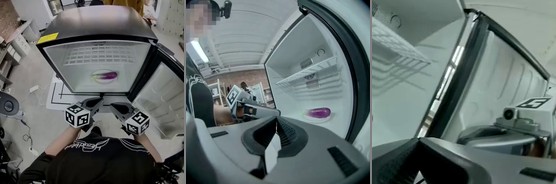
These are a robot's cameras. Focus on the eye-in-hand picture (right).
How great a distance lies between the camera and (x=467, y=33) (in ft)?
0.950

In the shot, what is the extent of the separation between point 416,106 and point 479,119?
181 mm

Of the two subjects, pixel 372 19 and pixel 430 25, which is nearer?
pixel 372 19

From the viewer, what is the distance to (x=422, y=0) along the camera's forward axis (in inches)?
9.35

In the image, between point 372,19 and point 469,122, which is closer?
point 372,19

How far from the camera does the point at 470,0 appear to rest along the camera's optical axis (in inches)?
79.33

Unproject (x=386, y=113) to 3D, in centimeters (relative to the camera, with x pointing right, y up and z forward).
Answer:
(-24.0, -7.7, 30.4)

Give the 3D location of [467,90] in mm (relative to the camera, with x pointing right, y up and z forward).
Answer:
(8, 4, 297)

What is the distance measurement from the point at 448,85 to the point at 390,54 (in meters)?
0.245

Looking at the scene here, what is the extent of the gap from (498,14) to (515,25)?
1.445 feet

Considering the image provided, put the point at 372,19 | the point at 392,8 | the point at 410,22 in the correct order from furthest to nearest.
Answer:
1. the point at 410,22
2. the point at 392,8
3. the point at 372,19

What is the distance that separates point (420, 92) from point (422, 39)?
16.8 centimetres

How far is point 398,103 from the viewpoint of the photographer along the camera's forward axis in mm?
301

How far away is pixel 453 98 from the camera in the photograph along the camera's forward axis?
28.0cm

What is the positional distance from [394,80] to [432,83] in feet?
0.459

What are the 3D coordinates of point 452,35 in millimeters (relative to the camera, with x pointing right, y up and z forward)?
(-25, 154, 296)

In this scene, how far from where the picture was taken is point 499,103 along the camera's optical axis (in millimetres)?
369

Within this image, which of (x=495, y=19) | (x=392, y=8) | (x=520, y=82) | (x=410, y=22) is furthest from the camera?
(x=495, y=19)

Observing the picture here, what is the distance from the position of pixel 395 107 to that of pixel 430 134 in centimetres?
13.6

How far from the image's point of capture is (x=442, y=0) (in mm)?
238

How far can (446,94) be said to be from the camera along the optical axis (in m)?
0.281

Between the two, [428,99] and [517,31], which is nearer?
[428,99]

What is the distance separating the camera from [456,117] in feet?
0.971
